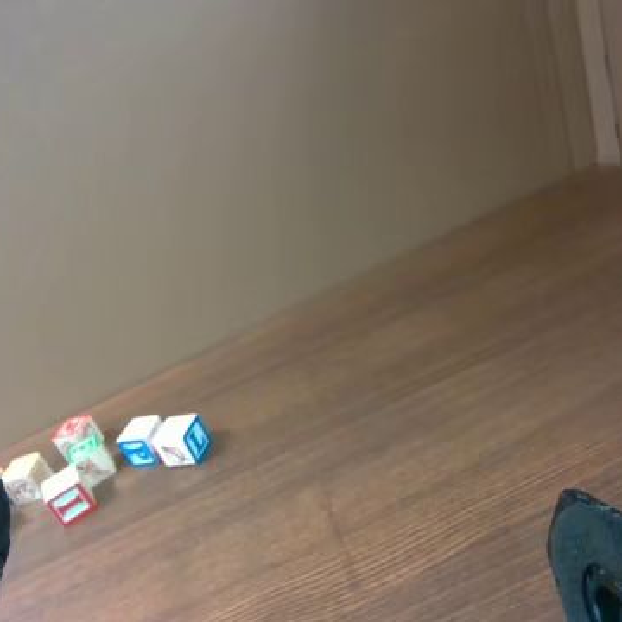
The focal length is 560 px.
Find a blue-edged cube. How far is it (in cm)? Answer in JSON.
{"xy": [184, 441], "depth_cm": 44.5}
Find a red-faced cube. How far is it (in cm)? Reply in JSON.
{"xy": [68, 495], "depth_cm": 44.3}
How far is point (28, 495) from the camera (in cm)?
49.7
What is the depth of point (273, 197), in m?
0.61
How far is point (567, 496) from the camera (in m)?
0.09
